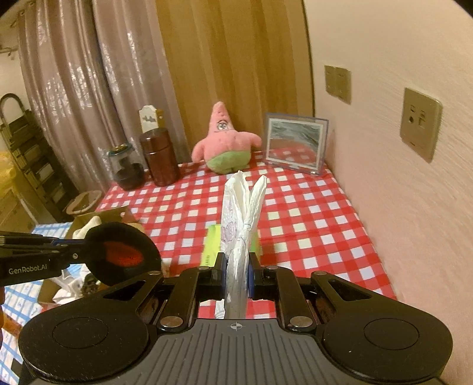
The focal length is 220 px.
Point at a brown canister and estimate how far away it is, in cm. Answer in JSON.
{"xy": [156, 144], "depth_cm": 69.6}
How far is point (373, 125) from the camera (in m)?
0.365
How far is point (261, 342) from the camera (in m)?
0.049
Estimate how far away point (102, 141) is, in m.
1.688
